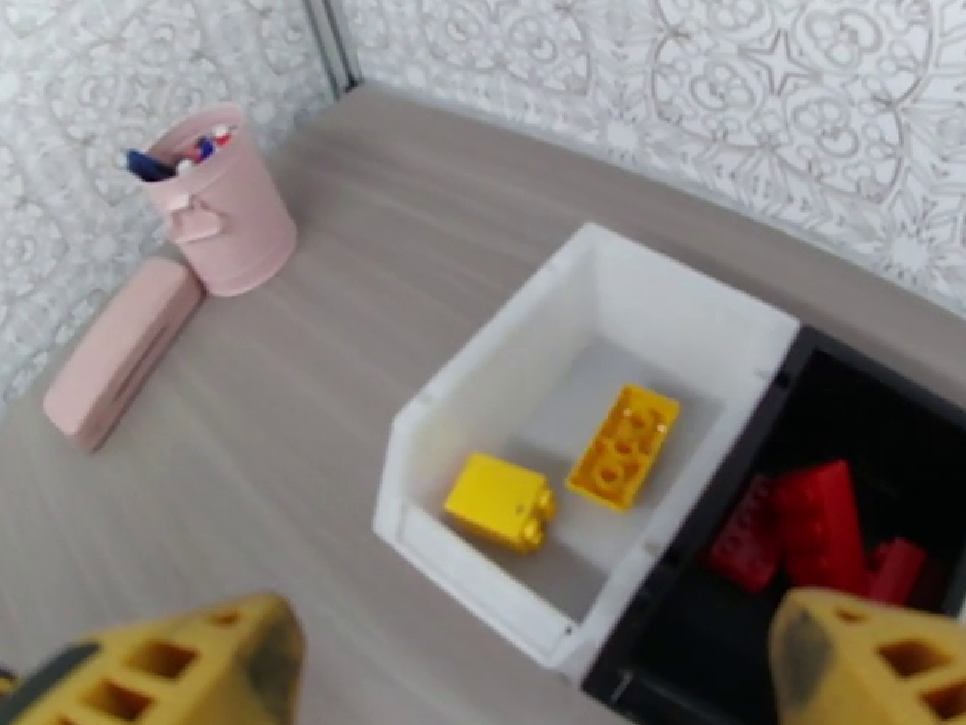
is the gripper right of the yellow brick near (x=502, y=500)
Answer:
yes
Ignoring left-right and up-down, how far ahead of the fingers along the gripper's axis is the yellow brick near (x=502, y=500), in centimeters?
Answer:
15.2
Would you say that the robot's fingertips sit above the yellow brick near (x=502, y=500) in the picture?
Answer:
no
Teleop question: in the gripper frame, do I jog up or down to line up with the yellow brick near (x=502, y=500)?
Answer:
down
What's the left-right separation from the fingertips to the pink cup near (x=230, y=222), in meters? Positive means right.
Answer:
-0.219
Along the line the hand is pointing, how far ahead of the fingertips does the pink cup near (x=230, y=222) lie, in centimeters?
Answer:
31.8
